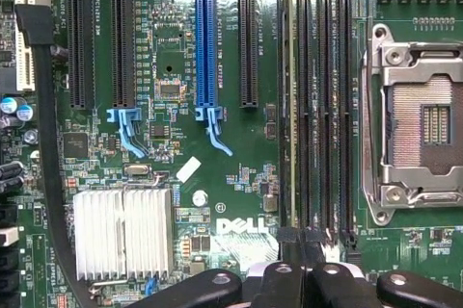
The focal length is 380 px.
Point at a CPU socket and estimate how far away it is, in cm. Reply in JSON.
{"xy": [436, 123], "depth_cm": 19.5}
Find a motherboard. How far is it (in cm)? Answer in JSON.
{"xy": [284, 53], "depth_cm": 18.8}
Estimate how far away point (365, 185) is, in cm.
19.5
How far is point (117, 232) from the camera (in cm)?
18.3
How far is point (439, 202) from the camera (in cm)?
19.3
